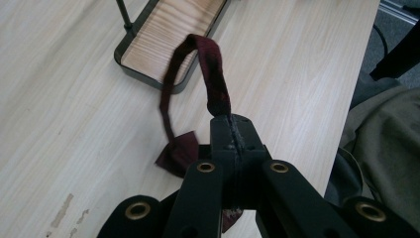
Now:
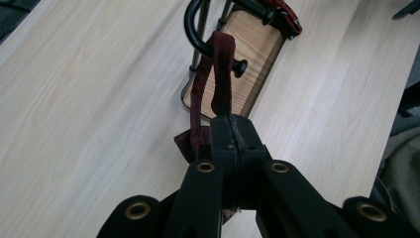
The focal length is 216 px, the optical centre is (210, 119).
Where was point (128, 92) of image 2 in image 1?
[62, 58]
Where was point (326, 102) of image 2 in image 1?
[282, 60]
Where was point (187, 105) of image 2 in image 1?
[123, 65]
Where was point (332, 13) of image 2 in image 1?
out of view
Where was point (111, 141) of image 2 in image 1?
[41, 109]
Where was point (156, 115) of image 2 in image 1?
[92, 80]
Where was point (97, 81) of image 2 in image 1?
[28, 48]
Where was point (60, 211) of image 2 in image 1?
out of view
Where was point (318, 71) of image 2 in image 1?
[272, 29]
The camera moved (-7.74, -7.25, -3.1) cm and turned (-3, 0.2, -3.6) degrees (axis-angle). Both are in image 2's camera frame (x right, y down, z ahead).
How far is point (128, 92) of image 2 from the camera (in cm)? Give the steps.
Same point in image 1: (62, 58)
Lens distortion: small
With the camera's turn undone = (62, 58) rotated by (3, -0.2, 3.6) degrees = (63, 36)
Parallax in x = 63 − 128 = -65 px
Pixels from centre = 63 − 210 = -147 px
Depth = (focal length × move right − pixels from centre × move ahead) / parallax = (216 × (-7.74) − (-147) × (-3.1)) / (-65) = (-1671.84 − 455.7) / (-65) = -2127.54 / (-65) = 32.7 cm
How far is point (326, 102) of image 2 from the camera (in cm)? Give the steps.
Same point in image 1: (282, 60)
Lens distortion: small
With the camera's turn undone = (282, 60) rotated by (3, -0.2, 3.6) degrees = (286, 52)
Parallax in y = 52 − 102 = -50 px
Pixels from centre = 52 − 119 = -67 px
Depth = (focal length × move down − pixels from centre × move ahead) / parallax = (216 × (-7.25) − (-67) × (-3.1)) / (-50) = (-1566 − 207.7) / (-50) = -1773.7 / (-50) = 35.5 cm
